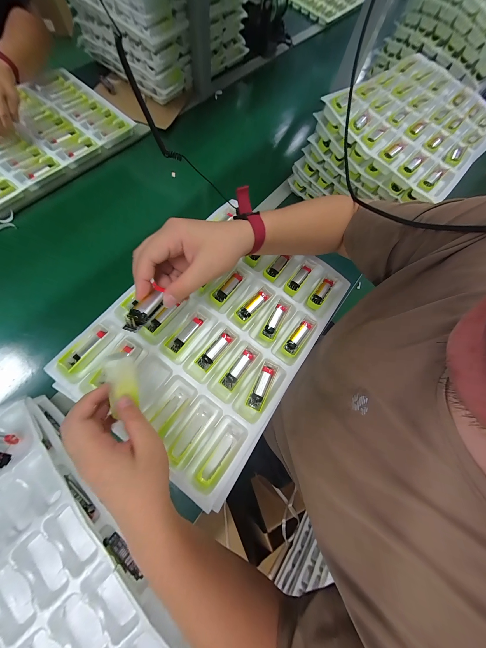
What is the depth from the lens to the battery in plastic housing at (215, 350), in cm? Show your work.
Opposite edges: (230, 333), (199, 367)
True size parallel to the image plane ≈ 7.7 cm
Size in pixels = √((230 - 199)² + (367 - 333)²) = 46 px
Focal length ≈ 210 px
Depth = focal length · true size / size in pixels = 210 · 7.7 / 46 = 35.2 cm
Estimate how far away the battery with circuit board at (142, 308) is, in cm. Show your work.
Opposite edges: (163, 289), (125, 329)
True size parallel to the image plane ≈ 6.0 cm
Size in pixels = √((163 - 125)² + (329 - 289)²) = 55 px
Depth = focal length · true size / size in pixels = 210 · 6.0 / 55 = 22.9 cm
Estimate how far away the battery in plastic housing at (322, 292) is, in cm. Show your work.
Opposite edges: (330, 279), (310, 308)
True size parallel to the image plane ≈ 7.0 cm
Size in pixels = √((330 - 310)² + (308 - 279)²) = 35 px
Depth = focal length · true size / size in pixels = 210 · 7.0 / 35 = 42.0 cm
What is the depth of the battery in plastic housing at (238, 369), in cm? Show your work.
Opposite edges: (253, 349), (224, 387)
True size parallel to the image plane ≈ 7.9 cm
Size in pixels = √((253 - 224)² + (387 - 349)²) = 48 px
Depth = focal length · true size / size in pixels = 210 · 7.9 / 48 = 34.6 cm
